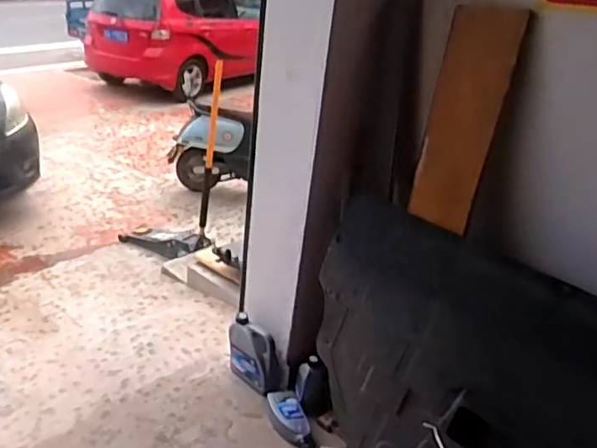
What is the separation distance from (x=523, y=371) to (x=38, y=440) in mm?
1633

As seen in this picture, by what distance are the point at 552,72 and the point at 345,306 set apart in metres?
0.92

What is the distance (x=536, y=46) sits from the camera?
1.79 meters

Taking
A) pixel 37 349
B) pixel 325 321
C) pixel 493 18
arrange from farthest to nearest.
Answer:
pixel 37 349 → pixel 325 321 → pixel 493 18

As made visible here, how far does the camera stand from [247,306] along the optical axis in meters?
2.35

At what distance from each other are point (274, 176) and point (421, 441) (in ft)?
3.30

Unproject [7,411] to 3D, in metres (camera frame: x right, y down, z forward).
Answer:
(-1.134, 0.733, 2.060)

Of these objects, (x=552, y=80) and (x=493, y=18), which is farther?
(x=552, y=80)

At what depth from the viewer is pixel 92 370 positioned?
91.70 inches

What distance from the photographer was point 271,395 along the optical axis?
2232 millimetres

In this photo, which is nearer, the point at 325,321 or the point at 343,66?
the point at 343,66

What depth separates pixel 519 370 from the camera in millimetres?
1771

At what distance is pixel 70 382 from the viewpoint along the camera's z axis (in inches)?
88.99

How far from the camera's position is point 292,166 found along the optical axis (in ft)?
6.58

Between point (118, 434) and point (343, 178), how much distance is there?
1218 millimetres

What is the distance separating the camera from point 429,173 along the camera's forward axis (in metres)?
1.86

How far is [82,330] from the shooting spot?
261.3 centimetres

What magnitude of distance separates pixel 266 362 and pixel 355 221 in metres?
0.65

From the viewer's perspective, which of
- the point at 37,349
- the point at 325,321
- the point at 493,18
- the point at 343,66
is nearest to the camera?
the point at 493,18

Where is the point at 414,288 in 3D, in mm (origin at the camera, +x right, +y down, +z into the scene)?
(351, 207, 1861)

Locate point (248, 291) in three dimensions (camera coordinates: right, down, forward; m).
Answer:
(-0.211, 0.280, 2.320)

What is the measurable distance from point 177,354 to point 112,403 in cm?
43.2

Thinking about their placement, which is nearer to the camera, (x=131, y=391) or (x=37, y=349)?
(x=131, y=391)
